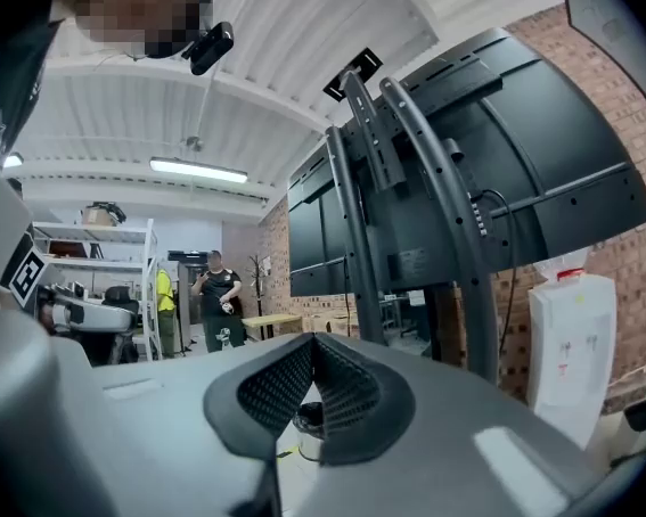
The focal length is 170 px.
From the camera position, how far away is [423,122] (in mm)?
243

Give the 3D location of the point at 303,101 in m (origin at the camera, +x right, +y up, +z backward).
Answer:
(-0.190, 1.597, -1.370)

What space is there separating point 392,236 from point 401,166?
15.7 centimetres

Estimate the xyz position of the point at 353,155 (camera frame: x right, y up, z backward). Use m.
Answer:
(0.085, 0.279, -0.420)

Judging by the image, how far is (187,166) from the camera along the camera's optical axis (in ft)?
4.651

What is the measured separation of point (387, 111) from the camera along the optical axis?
1.112 ft

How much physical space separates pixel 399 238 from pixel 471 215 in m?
0.174

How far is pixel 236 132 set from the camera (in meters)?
1.578

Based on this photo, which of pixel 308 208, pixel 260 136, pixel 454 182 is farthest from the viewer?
pixel 260 136

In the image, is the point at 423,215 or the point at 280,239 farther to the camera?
the point at 280,239

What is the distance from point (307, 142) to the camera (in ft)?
6.352

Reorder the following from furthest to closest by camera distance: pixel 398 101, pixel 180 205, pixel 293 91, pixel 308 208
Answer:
pixel 180 205, pixel 293 91, pixel 308 208, pixel 398 101

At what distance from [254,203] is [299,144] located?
4.636ft

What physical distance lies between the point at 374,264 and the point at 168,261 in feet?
12.209

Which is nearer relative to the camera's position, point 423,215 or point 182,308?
point 423,215

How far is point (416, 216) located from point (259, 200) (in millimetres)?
3102

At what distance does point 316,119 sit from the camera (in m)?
1.477

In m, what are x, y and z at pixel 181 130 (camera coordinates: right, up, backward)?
(-1.567, 1.411, -1.284)

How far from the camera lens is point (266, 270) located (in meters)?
2.769

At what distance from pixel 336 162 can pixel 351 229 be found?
0.193 metres

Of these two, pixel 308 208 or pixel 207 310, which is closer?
pixel 308 208

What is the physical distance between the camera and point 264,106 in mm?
1194

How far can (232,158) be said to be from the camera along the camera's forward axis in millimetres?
1957
